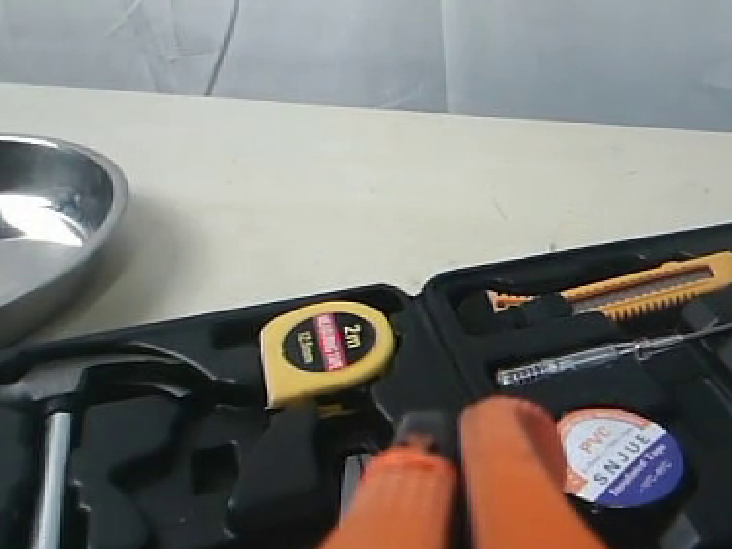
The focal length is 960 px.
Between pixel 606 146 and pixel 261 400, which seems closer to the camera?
pixel 261 400

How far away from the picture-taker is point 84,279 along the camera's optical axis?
1.644 ft

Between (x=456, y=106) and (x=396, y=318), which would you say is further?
(x=456, y=106)

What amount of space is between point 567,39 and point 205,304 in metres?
0.373

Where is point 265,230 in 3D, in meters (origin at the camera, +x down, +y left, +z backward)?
(-0.026, 0.059, -0.574)

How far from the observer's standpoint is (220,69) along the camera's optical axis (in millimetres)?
847

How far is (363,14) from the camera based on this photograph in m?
0.776

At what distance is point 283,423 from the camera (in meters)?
0.388

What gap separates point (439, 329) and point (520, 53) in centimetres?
37.9

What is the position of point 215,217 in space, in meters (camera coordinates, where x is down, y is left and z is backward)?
(-0.035, 0.091, -0.593)

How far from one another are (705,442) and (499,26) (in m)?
0.457

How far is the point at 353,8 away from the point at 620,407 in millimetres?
495

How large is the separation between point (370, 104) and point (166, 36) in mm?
189

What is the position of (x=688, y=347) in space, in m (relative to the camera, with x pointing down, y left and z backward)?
(0.032, -0.140, -0.410)

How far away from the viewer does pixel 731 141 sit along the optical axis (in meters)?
0.637

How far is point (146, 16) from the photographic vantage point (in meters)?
0.844

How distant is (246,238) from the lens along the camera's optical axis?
56.9 cm

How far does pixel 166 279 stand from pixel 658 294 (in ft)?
0.859

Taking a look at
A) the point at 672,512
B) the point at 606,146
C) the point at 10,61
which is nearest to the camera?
the point at 672,512

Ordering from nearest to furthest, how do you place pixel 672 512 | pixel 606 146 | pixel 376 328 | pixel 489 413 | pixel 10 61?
pixel 489 413, pixel 672 512, pixel 376 328, pixel 606 146, pixel 10 61

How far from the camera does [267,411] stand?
407 millimetres

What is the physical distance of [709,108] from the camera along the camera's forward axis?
706mm

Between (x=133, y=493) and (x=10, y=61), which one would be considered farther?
(x=10, y=61)
